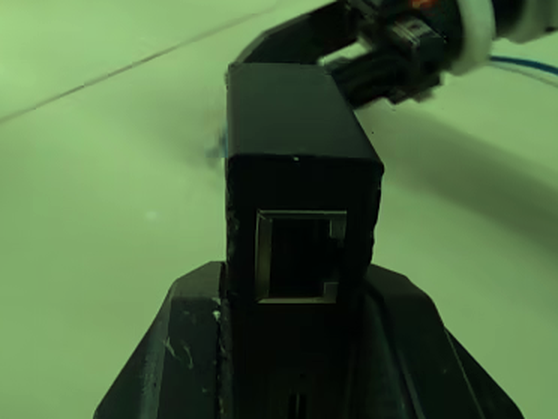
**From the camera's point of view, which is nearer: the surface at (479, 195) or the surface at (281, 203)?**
The surface at (281, 203)

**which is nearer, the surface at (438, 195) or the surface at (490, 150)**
The surface at (438, 195)

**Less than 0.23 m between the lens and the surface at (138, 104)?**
Nope

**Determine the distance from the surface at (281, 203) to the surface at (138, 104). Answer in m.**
0.260 m

